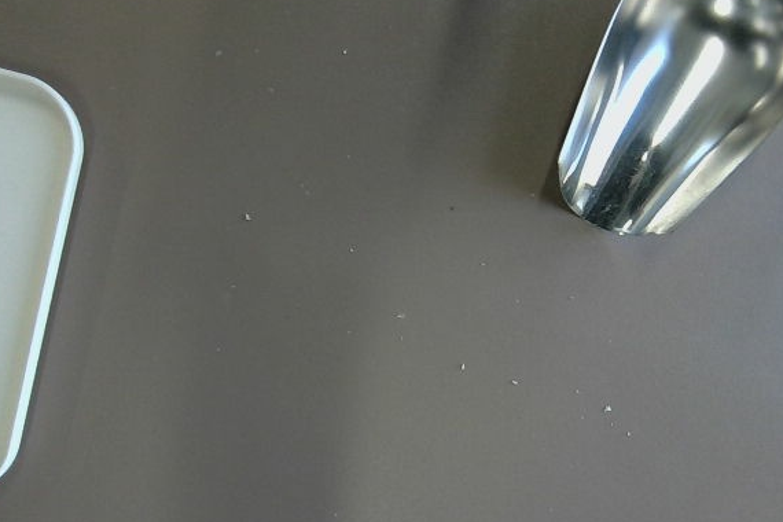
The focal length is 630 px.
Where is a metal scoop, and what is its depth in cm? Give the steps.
Position in the image: (693, 96)
Opposite edges: (596, 52), (773, 129)
Size in pixels = sqrt((773 - 596)^2 + (129 - 52)^2) = 193 px
True size ≈ 9.1 cm
Distance from the camera = focal length * true size / size in pixels = 630 * 9.1 / 193 = 29.7 cm
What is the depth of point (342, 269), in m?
0.333
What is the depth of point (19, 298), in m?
0.330
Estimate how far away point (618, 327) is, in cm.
33.7
